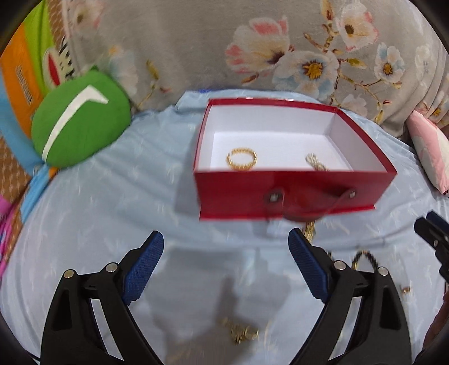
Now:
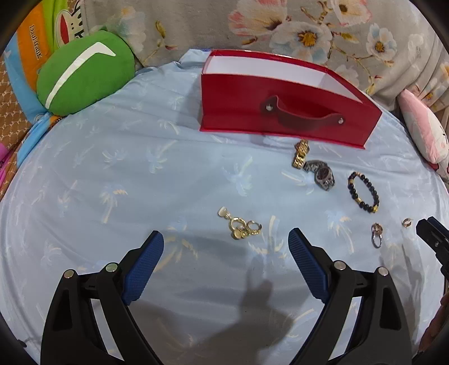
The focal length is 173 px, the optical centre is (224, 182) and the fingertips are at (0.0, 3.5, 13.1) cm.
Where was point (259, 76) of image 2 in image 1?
[263, 171]
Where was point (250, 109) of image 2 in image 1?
[253, 198]
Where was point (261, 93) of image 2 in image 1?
[265, 183]
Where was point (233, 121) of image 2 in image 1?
[234, 210]
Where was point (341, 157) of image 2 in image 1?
[348, 233]
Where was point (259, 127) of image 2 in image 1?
[263, 211]
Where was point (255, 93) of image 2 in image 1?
[258, 184]
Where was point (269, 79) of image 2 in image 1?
[274, 171]
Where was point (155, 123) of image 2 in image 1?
[153, 205]
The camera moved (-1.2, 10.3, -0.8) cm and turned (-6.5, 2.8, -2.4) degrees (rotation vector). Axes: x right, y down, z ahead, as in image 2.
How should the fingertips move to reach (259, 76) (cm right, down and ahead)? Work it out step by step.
Match in image 1: (263, 171)
Lens distortion: too large to triangulate
Estimated depth: about 18.8 cm
Right of the camera: about 4.4 cm
Down from the camera: about -13.6 cm
From the fingertips = (right, down, depth) - fingertips = (4.4, -13.6, 18.8) - (0.0, 3.5, 13.1) = (4.4, -17.1, 5.7) cm
Would the fingertips close on that exact spot? no
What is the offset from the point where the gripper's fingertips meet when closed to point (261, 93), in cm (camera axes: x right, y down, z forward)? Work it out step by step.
Match in image 1: (265, 183)
Lens distortion: too large to triangulate
Estimated depth: about 20.7 cm
Right of the camera: about 4.9 cm
Down from the camera: about -12.0 cm
From the fingertips = (right, down, depth) - fingertips = (4.9, -12.0, 20.7) - (0.0, 3.5, 13.1) = (4.9, -15.5, 7.6) cm
Would the fingertips close on that exact spot? no
